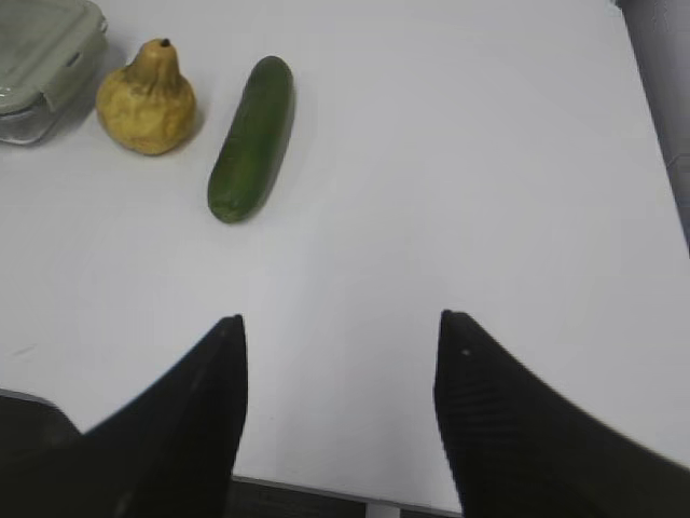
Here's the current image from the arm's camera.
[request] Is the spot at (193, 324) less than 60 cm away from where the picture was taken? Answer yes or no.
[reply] yes
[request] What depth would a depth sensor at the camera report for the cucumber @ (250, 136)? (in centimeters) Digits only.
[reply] 40.0
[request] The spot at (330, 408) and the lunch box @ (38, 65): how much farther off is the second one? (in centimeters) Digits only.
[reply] 5.9
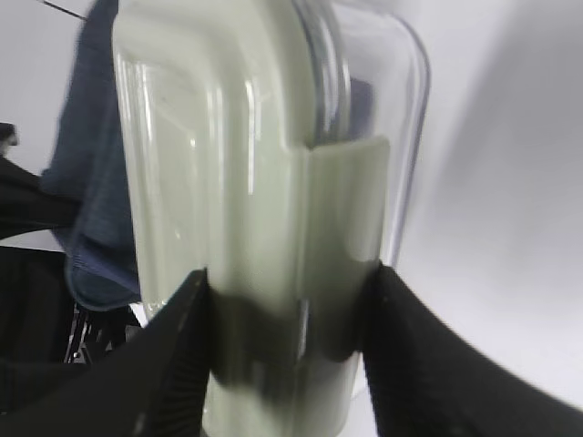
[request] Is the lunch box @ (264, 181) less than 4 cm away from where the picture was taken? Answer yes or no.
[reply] no
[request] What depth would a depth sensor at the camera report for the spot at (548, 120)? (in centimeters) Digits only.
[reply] 26.0
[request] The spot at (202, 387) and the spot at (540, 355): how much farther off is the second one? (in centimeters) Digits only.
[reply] 14.9
